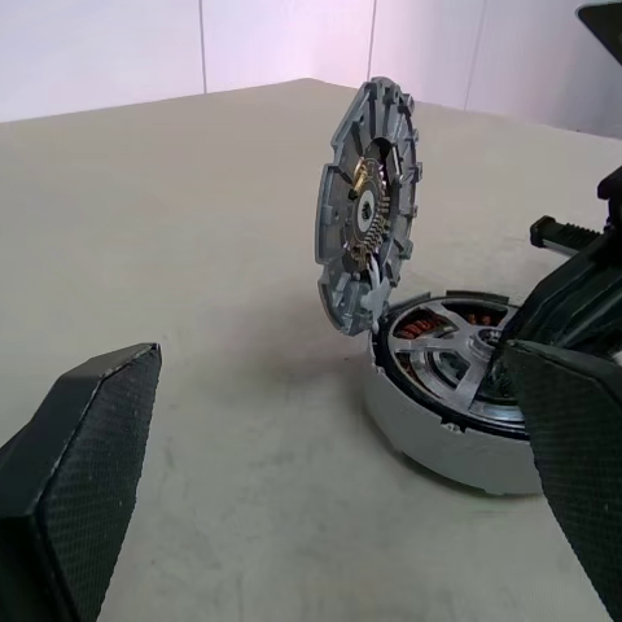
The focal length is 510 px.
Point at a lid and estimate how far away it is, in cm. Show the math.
Position in the image: (367, 207)
Edge pixels: (351, 335), (383, 78)
Size in the image = √((383 - 351)² + (335 - 78)²) = 259 px
True size ≈ 7.7 cm
Depth = focal length · true size / size in the image = 510 · 7.7 / 259 = 15.2 cm
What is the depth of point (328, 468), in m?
0.163
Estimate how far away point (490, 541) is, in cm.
14.0
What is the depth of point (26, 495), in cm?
5.7
